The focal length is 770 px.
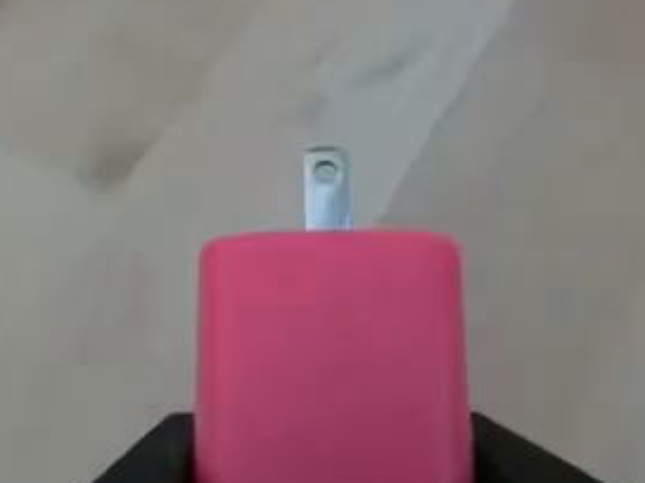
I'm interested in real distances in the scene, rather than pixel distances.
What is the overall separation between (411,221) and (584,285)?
0.04 m

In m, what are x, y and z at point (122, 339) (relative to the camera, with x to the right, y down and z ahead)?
(-0.037, 0.018, 0.138)

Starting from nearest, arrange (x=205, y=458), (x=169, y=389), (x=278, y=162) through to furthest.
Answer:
(x=205, y=458)
(x=169, y=389)
(x=278, y=162)

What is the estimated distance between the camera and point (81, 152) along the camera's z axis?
0.506 feet

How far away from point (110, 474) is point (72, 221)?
0.252 feet

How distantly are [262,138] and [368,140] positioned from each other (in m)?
0.02

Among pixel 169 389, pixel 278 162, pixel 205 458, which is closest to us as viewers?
pixel 205 458

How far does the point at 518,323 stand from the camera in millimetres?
147

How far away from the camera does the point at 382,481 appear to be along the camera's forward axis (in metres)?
0.09

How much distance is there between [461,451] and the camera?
0.291 ft

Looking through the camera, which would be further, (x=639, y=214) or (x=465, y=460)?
(x=639, y=214)

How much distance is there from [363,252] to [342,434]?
2.2 centimetres

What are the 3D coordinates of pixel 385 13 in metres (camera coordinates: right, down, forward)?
(0.013, -0.050, 0.177)

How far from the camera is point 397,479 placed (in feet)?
0.28

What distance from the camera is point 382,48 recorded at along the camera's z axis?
17.3 cm

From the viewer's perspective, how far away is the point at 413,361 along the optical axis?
0.299 ft

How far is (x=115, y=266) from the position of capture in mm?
144

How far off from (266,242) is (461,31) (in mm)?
101

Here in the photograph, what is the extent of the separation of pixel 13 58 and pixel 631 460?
0.479ft

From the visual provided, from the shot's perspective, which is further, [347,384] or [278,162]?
[278,162]

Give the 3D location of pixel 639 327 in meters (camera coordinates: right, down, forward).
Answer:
(0.059, 0.017, 0.150)

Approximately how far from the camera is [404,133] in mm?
164

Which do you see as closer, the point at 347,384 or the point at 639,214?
the point at 347,384
